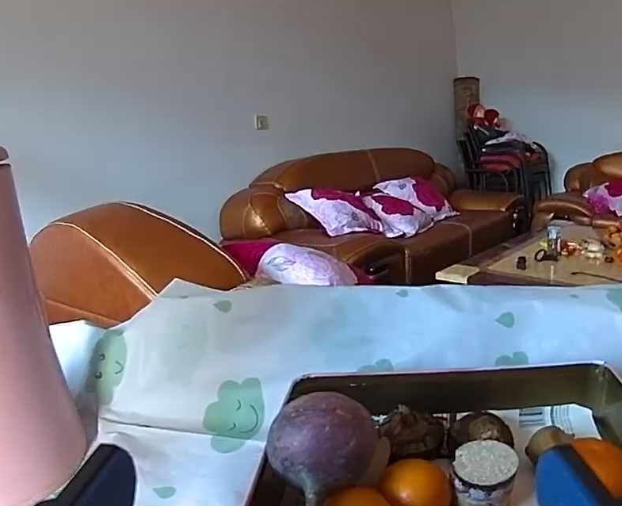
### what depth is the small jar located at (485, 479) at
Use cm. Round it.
~20 cm.

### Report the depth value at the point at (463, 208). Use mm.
~3432 mm.

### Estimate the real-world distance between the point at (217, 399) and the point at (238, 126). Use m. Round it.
~2.68 m.

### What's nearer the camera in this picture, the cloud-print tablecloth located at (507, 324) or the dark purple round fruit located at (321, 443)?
The dark purple round fruit.

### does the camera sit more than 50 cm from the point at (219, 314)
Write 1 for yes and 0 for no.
0

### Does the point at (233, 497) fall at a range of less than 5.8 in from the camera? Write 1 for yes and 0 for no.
0

